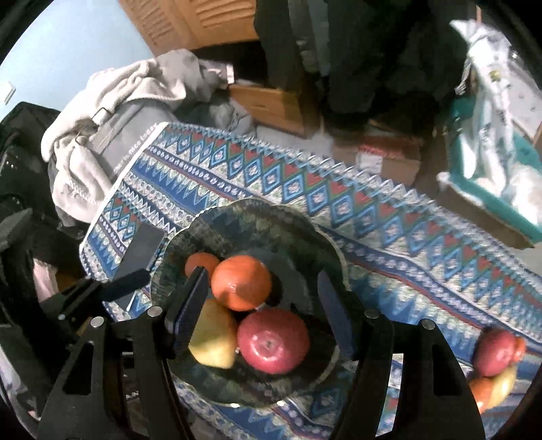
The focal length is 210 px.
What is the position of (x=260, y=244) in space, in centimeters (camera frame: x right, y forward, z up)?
(-0.2, 27.8, -3.4)

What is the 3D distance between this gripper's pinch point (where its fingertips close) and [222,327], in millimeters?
104

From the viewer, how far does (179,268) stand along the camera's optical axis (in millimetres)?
276

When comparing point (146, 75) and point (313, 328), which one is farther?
point (146, 75)

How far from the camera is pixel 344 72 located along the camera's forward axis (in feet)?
0.972

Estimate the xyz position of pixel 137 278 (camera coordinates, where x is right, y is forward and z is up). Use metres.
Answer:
(-0.118, 0.166, -0.056)

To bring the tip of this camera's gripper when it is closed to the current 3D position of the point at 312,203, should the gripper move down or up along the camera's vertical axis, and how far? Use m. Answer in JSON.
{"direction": "up", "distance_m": 0.057}

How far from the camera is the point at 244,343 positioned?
0.173 meters

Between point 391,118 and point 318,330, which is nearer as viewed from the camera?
point 318,330

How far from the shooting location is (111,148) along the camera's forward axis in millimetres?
381

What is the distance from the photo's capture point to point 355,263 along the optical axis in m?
0.224

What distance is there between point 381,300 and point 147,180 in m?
0.448

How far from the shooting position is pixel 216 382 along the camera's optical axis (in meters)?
0.202

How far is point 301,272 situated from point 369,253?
0.085m

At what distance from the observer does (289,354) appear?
0.526 ft

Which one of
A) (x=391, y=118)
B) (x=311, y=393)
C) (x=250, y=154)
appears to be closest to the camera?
(x=311, y=393)

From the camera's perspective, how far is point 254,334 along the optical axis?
172 mm

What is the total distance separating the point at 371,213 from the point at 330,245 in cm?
8.7

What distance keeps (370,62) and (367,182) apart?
25.0 centimetres

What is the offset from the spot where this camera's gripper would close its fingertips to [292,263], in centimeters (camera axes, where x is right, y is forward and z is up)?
(3.6, 11.9, -1.8)

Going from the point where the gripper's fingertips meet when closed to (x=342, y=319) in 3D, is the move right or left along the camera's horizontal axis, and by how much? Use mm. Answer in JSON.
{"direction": "right", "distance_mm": 32}

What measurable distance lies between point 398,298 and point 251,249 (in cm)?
19.2

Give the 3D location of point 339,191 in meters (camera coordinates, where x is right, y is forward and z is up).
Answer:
(0.100, 0.257, 0.036)

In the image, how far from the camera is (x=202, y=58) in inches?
25.26

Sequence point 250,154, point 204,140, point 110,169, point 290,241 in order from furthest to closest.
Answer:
point 110,169, point 204,140, point 250,154, point 290,241

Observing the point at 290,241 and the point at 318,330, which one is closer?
the point at 318,330

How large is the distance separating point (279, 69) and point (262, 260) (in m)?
0.449
